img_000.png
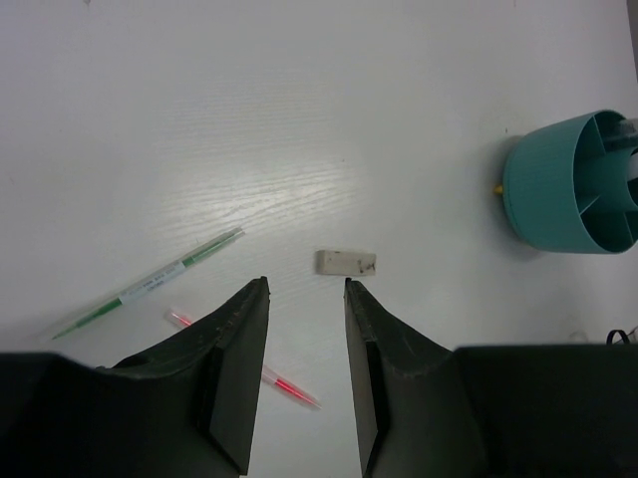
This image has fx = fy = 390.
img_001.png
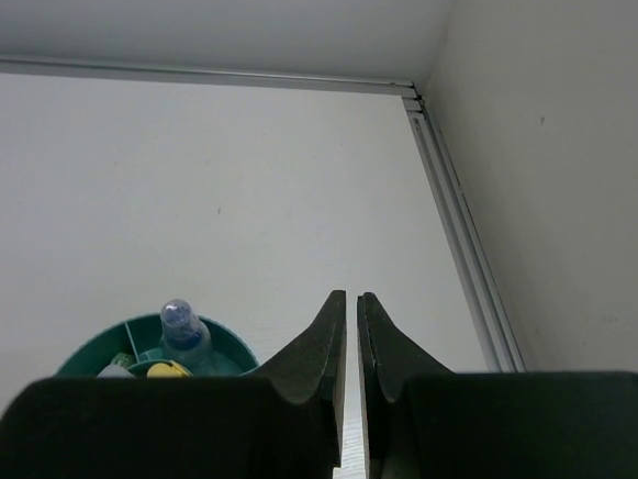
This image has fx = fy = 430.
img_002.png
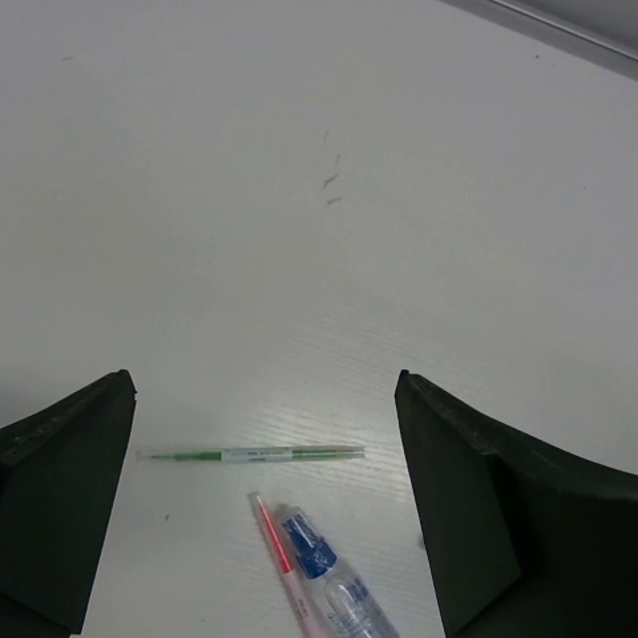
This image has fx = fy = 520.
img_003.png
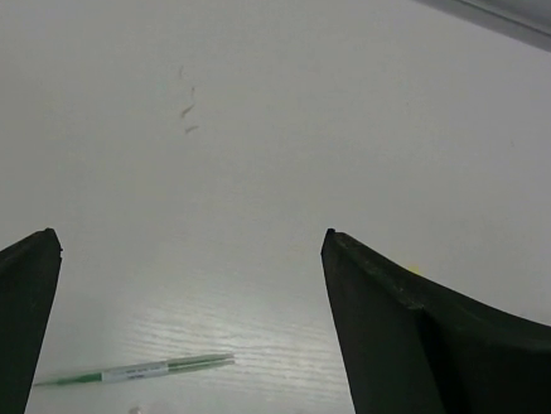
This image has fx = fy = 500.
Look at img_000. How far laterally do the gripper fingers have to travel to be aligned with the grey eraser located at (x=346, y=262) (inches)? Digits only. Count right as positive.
1
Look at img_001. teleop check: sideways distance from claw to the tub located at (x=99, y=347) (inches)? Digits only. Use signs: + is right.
-7
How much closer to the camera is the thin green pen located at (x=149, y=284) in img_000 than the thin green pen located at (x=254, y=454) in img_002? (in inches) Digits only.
3
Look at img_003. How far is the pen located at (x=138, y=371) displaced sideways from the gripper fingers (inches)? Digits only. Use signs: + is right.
-2
